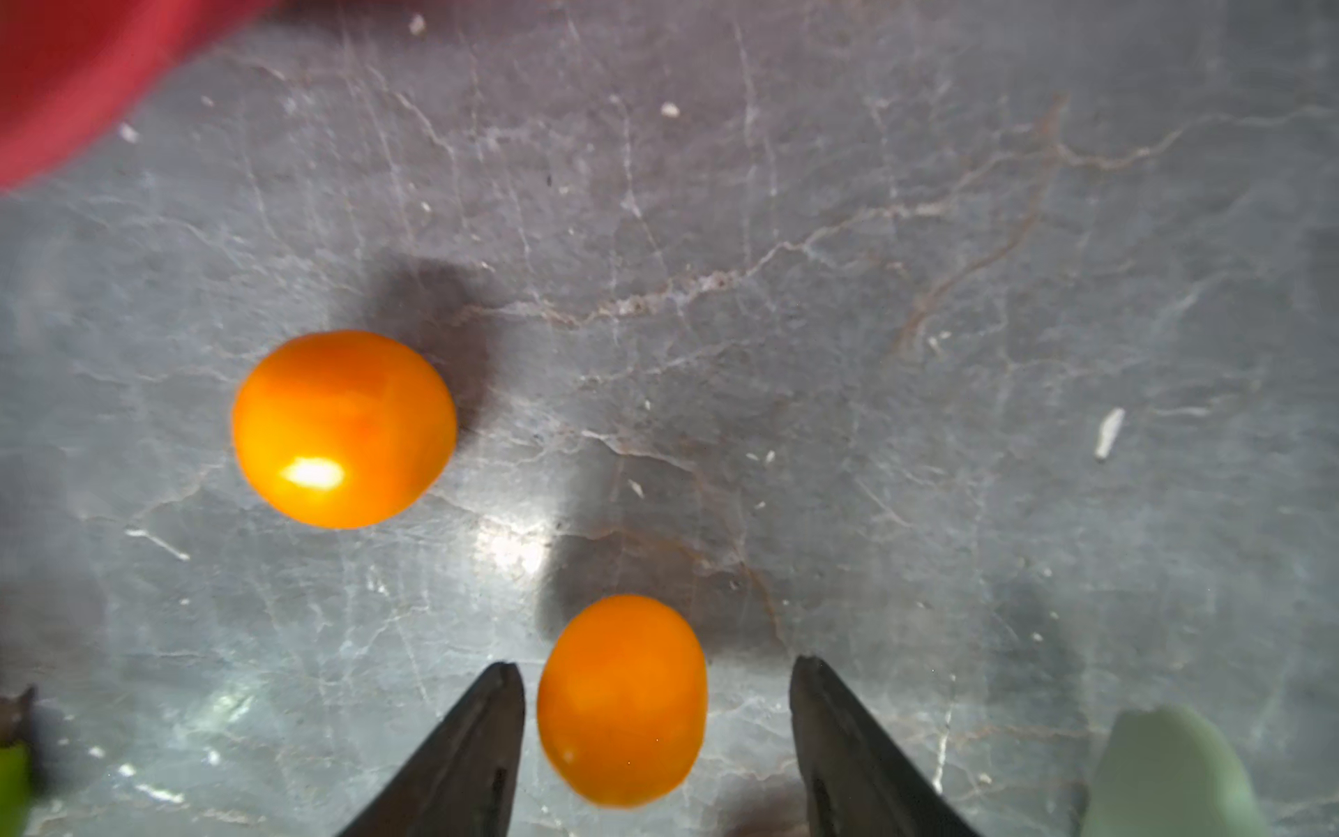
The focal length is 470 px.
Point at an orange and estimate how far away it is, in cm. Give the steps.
Position in the image: (621, 710)
Edges: (537, 701), (706, 701)
Size in pixels = 706 − 537 = 169 px
Physical size ≈ 3.1 cm
Distance from the camera = focal length × physical size / size in pixels = 470 × 3.1 / 169 = 8.6 cm
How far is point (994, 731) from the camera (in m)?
0.103
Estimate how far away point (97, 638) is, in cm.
11.9
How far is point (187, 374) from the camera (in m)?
0.101
